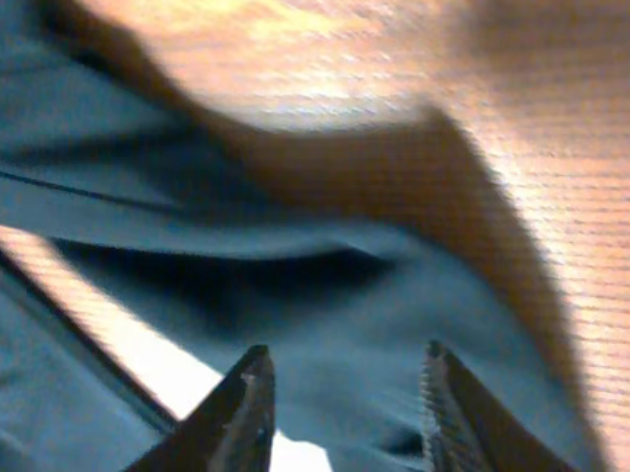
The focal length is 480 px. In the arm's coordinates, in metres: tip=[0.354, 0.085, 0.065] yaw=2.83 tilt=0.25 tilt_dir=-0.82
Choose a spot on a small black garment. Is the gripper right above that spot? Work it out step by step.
Small black garment: at (29, 149)
Spot straight below the gripper: (392, 247)
Offset right in the image ~ -0.147 m
Offset up in the image ~ 0.026 m
Image right, in the arm's axes = (cos(yaw), sin(yaw)) = (cos(2.83), sin(2.83)) = (-0.952, 0.307)
Image up, in the arm's axes = (-sin(yaw), cos(yaw)) = (-0.307, -0.952)
Move = offset right * image right + offset up * image up = -0.147 * (-0.952, 0.307) + 0.026 * (-0.307, -0.952) = (0.132, -0.070) m
Goal = tip + move = (0.354, 0.085) + (0.132, -0.070) = (0.486, 0.015) m
Length of the move = sqrt(0.132**2 + (-0.070)**2) = 0.149 m
Lined up (within 0.02 m)? 0.149 >= 0.02, so no
